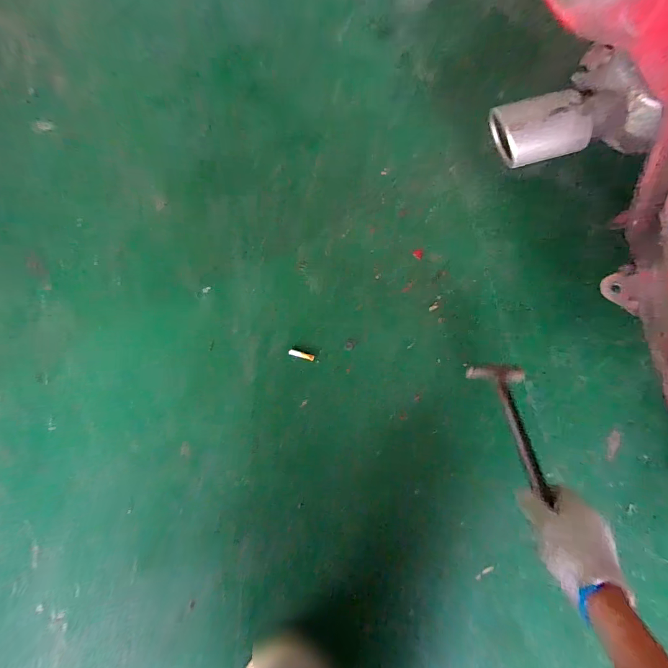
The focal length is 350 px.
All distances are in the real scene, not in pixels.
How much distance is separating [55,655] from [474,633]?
656 millimetres

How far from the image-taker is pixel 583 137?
1.485ft

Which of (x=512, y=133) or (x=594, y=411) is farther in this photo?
(x=594, y=411)

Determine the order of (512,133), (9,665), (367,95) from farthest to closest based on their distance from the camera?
1. (367,95)
2. (9,665)
3. (512,133)

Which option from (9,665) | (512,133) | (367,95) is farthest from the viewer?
(367,95)

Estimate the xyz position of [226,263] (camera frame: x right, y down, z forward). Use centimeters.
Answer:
(-21.6, -14.2, 71.1)

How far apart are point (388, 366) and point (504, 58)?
805mm

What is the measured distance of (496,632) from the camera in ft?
1.820

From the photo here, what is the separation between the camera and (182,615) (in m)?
0.554

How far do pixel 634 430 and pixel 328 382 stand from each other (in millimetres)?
551

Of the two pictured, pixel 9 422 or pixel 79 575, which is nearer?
pixel 79 575

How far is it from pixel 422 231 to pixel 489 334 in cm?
25.4

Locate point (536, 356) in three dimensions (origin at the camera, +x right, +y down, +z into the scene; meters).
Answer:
(0.391, 0.044, 0.681)

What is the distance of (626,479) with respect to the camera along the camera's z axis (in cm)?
61.2

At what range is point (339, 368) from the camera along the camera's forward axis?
2.154 ft

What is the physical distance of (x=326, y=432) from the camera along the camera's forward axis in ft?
2.086

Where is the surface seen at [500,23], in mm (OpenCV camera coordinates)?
(394, -735, 834)

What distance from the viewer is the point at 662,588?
1.850ft

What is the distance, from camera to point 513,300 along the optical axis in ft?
2.336

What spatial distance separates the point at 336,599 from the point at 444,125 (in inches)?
38.83

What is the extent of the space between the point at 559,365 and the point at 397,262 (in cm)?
36.9

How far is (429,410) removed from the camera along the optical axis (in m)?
0.644

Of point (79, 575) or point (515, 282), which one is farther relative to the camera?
point (515, 282)
